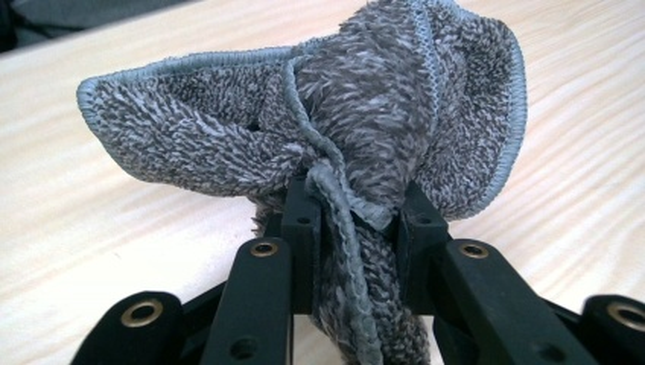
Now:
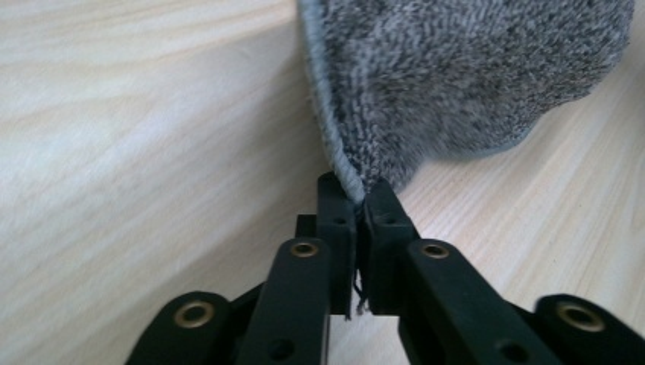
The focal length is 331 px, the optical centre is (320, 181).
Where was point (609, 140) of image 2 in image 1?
out of view
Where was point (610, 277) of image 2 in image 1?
out of view
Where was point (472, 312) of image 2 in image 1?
on the gripper
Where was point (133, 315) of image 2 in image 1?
out of view
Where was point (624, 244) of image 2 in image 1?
out of view
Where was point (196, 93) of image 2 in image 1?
out of view
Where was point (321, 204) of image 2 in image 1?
on the gripper
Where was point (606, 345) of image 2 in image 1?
on the gripper
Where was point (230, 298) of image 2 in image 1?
on the gripper
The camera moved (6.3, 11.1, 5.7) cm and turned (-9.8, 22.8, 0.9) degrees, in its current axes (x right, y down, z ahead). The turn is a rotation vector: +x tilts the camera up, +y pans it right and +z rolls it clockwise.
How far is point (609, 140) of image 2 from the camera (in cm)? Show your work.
Match in image 1: out of view, so can't triangulate
Depth by eye ≈ 20.3 cm
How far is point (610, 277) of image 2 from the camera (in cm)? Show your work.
Match in image 1: out of view, so can't triangulate
Depth by eye ≈ 15.7 cm
